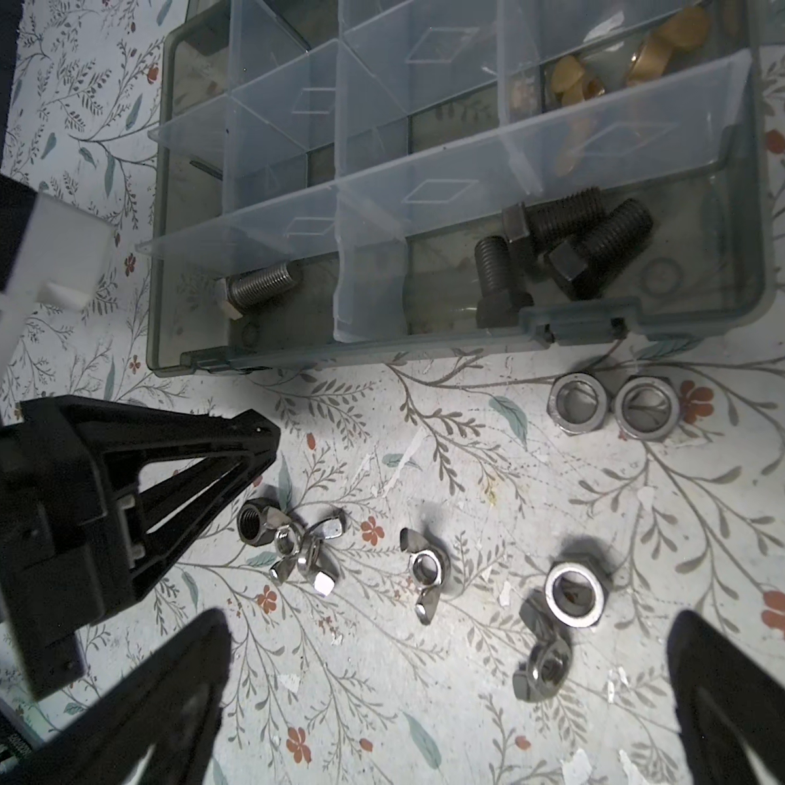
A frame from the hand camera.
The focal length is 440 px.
If a pointer landed on the silver bolt @ (258, 282) when it was meant for the loose silver nuts @ (575, 403), which direction would correct it, left or right?
A. right
B. left
A
Nudging the loose silver nuts @ (575, 403) sideways with fingers on its right side in the camera's view: toward the gripper or away from the gripper?
A. away from the gripper
B. toward the gripper
B
In a y-up frame laid over the photo, is the y component of the offset vector from the silver bolt @ (258, 282) toward the loose silver nuts @ (575, 403) positive or negative?
A. positive
B. negative
B
Shifting the gripper to the camera's left: is that moving closer to the silver bolt @ (258, 282)?
A. yes
B. no
A
